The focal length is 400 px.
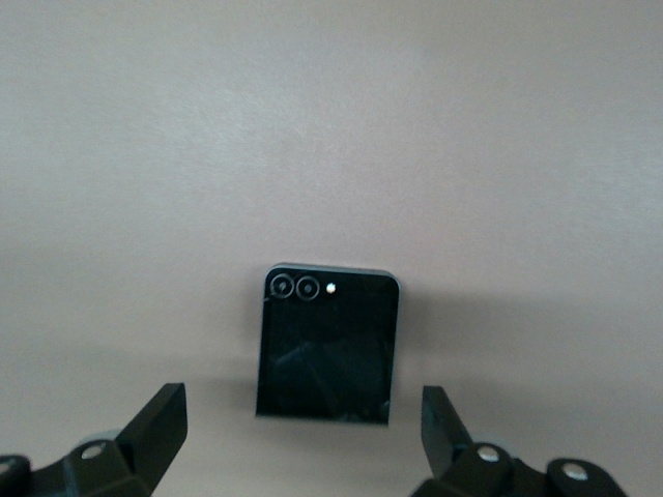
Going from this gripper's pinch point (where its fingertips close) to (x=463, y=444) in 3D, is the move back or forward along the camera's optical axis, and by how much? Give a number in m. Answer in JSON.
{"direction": "back", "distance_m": 0.051}

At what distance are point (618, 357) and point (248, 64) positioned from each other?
0.26 metres

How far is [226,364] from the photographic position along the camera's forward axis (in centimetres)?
22.7

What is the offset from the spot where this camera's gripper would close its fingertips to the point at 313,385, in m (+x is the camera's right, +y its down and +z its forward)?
(-0.001, 0.015, 0.057)

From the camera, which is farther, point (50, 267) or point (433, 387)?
point (50, 267)

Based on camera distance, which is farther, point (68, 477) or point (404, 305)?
point (404, 305)

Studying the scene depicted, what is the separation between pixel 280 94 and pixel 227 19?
0.05m

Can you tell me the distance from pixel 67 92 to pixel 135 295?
0.12 metres

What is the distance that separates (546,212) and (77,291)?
267 mm

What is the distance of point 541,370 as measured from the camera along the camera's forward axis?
0.23 m

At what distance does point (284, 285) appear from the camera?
8.57 inches

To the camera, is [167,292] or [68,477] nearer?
[68,477]

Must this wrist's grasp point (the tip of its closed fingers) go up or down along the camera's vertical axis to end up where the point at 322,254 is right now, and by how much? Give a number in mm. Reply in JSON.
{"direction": "up", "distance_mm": 57}

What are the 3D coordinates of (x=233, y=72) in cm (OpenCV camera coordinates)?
(-5.5, -9.7, 21.8)

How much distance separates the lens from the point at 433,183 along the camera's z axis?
22.1 centimetres

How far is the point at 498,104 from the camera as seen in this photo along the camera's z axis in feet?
0.71

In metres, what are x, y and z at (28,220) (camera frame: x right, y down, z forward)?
(-0.172, -0.017, 0.223)

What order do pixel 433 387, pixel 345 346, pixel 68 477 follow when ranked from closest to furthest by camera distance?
pixel 68 477
pixel 433 387
pixel 345 346

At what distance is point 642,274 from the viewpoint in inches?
8.70

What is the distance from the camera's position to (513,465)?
0.10m

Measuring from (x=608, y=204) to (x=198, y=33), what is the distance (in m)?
0.24

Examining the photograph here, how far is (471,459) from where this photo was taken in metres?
0.10

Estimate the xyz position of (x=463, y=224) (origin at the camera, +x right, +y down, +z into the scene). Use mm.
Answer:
(72, -14, 222)

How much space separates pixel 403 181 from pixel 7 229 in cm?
22.3

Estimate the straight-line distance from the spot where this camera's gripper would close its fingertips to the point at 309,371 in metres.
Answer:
0.06

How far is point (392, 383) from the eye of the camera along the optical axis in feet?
0.74

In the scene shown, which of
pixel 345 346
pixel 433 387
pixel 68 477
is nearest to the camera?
pixel 68 477
